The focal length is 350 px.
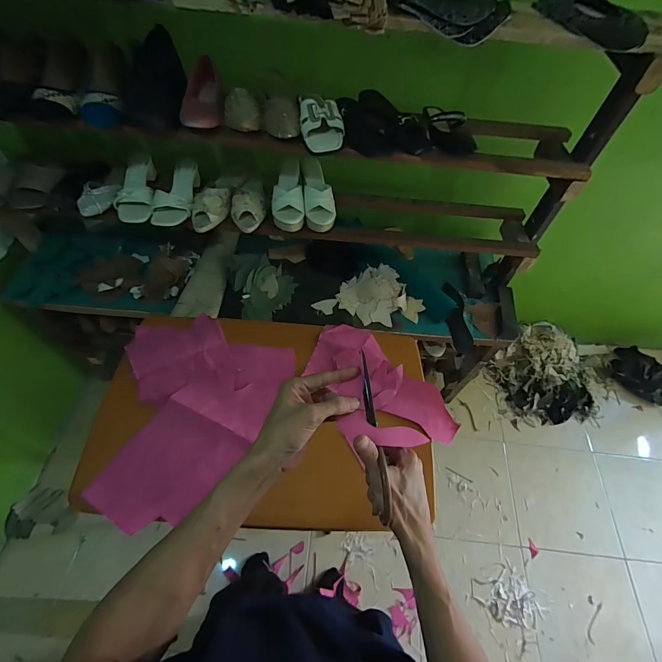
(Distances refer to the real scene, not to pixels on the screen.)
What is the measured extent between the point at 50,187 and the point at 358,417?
1021 millimetres

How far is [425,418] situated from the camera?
2.784 ft

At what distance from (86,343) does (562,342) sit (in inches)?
85.39

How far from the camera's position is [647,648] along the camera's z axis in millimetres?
1227

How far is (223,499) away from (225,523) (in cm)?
2.5

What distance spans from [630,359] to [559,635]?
4.295 feet

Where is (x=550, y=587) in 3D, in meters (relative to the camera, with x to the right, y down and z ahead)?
(0.814, 0.954, 1.301)

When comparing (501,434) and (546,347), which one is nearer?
(501,434)

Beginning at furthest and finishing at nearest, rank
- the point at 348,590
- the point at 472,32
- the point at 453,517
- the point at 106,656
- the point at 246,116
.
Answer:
the point at 453,517 → the point at 348,590 → the point at 246,116 → the point at 472,32 → the point at 106,656

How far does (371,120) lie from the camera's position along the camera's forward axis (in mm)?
803

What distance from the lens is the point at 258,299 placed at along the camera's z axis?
1.09m

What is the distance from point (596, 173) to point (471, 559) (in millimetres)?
1587

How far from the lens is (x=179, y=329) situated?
2.977ft

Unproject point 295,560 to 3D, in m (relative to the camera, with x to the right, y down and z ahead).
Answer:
(-0.130, 0.849, 1.299)

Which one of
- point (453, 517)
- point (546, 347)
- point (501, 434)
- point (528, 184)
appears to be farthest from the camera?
point (546, 347)

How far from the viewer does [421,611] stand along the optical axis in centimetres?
37.6

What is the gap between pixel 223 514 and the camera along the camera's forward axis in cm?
36.7

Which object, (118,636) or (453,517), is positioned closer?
(118,636)

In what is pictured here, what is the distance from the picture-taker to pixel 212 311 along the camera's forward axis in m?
1.05

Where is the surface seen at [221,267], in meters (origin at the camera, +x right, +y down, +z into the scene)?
(-0.343, -0.198, 1.113)

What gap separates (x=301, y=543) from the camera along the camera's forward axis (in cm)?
132.8

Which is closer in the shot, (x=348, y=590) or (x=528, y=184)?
(x=528, y=184)

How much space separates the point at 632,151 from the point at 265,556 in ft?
6.57
